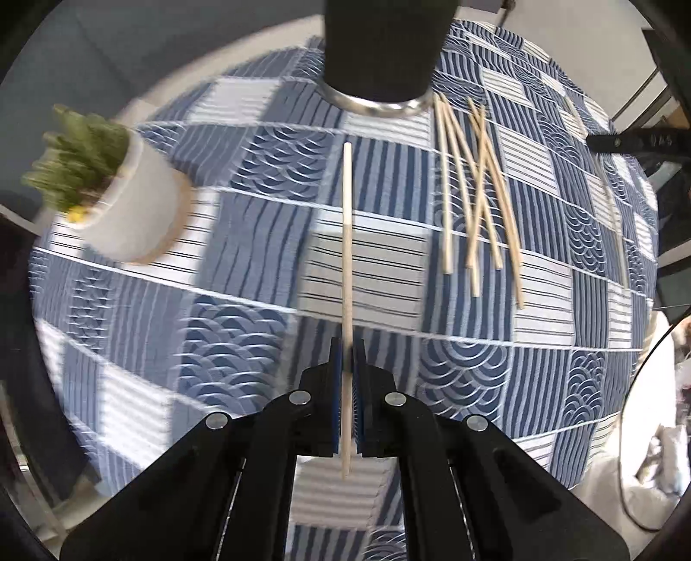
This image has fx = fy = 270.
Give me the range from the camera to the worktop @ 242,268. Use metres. Somewhere near 0.156 m.
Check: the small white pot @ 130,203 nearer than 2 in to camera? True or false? False
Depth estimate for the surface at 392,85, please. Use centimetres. 16.6 cm from the camera.
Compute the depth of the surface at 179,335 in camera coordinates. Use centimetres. Estimated at 14.3 cm.
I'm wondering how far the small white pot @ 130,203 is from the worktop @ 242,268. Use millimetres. Estimated: 81 mm.
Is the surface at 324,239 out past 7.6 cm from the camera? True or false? True
